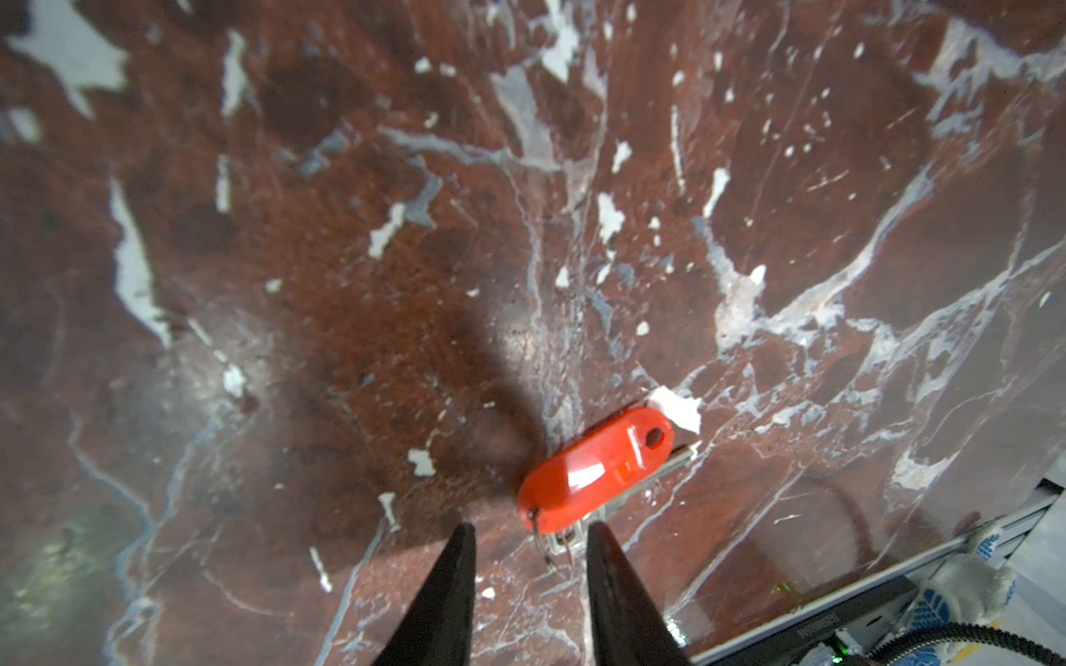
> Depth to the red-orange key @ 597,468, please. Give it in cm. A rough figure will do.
Its depth is about 10cm.
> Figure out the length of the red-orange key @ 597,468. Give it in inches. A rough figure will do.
Roughly 2in at its longest.
